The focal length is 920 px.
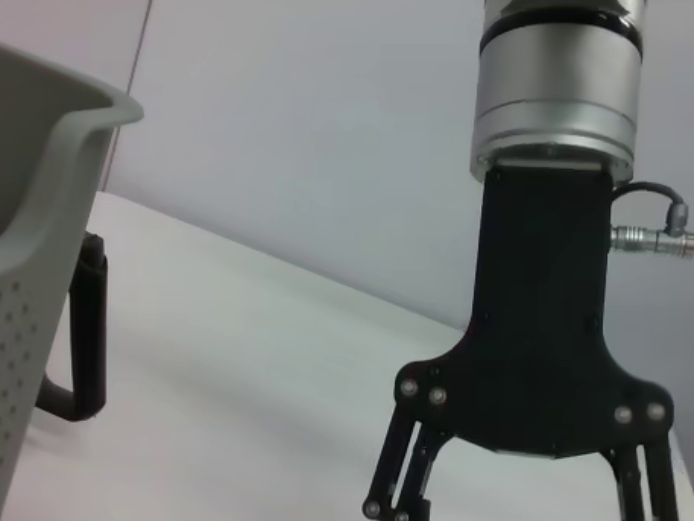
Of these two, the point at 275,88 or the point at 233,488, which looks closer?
the point at 233,488

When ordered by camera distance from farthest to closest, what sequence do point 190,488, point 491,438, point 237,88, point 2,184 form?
point 237,88 → point 190,488 → point 2,184 → point 491,438

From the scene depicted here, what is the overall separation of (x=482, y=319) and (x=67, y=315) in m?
0.348

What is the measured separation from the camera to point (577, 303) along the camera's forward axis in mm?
298

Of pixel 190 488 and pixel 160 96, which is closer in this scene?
pixel 190 488

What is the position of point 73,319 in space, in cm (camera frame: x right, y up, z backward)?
(-12.6, -2.8, -43.0)

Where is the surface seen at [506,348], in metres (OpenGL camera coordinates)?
(0.052, -0.029, -0.302)

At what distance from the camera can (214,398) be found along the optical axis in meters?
0.559

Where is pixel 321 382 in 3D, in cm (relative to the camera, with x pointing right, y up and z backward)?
(-1.8, -8.4, -63.4)

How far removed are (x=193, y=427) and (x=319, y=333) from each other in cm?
21.9

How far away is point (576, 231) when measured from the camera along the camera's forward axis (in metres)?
0.302

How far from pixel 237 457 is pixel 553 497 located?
0.215 meters

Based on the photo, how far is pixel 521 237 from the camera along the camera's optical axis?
30.5cm

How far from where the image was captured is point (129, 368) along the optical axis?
55.9 centimetres

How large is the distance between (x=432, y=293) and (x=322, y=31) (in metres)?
0.258

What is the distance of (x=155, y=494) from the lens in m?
0.445

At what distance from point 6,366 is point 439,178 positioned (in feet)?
1.951

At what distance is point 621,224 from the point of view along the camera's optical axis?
81.4cm

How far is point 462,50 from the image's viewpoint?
2.695 feet

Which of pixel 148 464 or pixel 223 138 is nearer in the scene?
pixel 148 464

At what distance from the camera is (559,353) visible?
0.977 feet

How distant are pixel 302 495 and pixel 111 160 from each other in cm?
52.5

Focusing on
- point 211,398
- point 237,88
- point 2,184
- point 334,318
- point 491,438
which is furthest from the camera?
point 237,88
